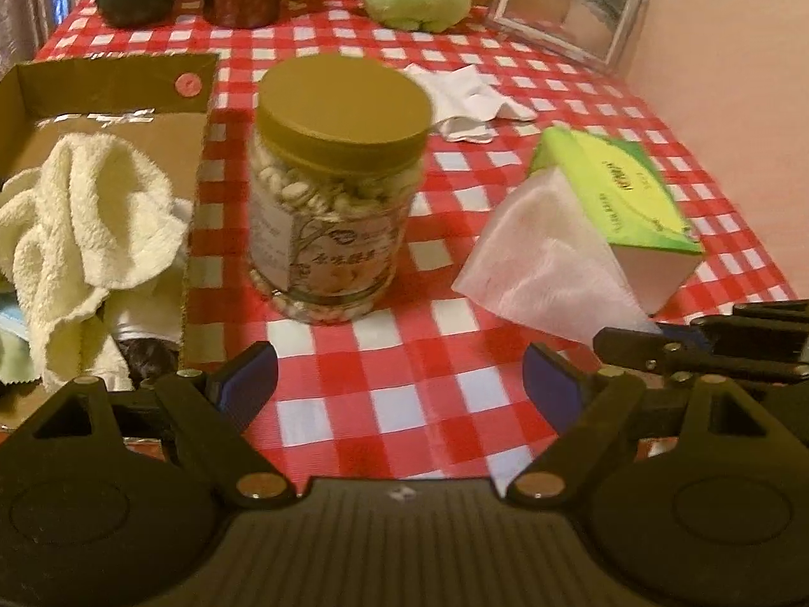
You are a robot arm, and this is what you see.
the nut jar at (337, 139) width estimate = 3.3 inches
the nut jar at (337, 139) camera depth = 7.9 inches
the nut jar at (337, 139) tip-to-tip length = 6.1 inches
